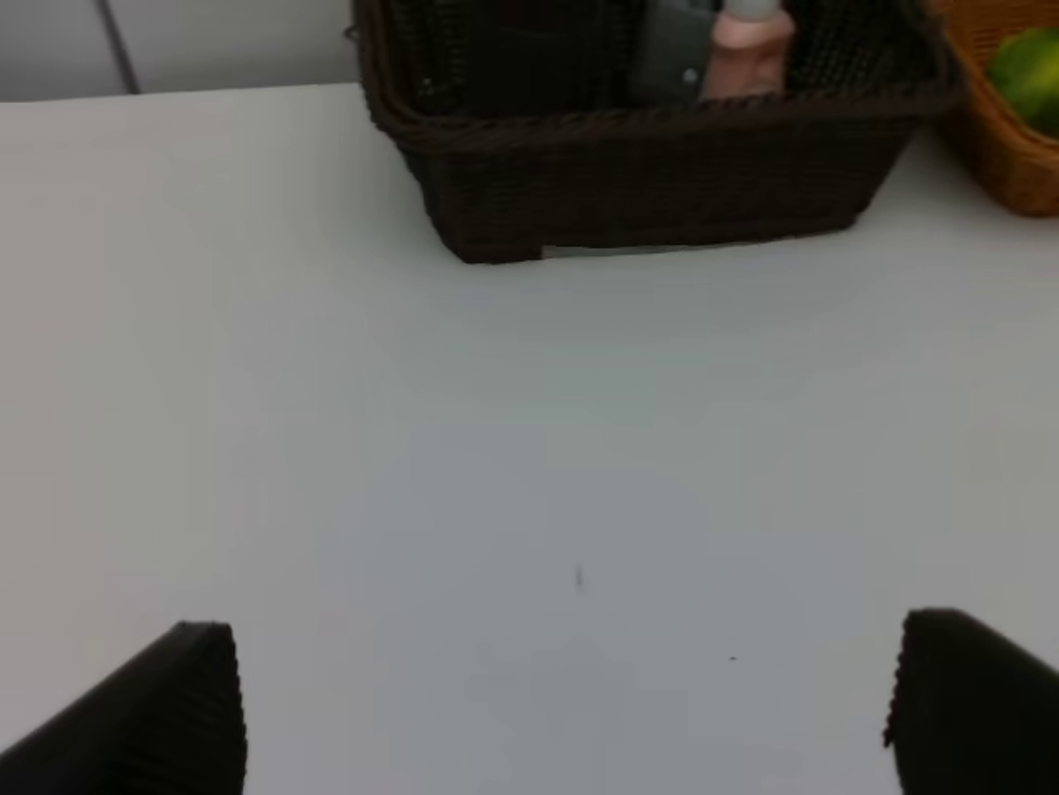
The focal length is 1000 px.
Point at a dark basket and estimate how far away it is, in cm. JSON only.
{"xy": [791, 164], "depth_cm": 50.1}
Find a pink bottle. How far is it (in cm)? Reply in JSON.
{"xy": [752, 28], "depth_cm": 49.8}
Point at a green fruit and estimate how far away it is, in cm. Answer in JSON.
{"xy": [1023, 70], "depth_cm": 55.2}
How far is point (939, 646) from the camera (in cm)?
10.9
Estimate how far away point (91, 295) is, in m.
0.515
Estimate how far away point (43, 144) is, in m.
0.594
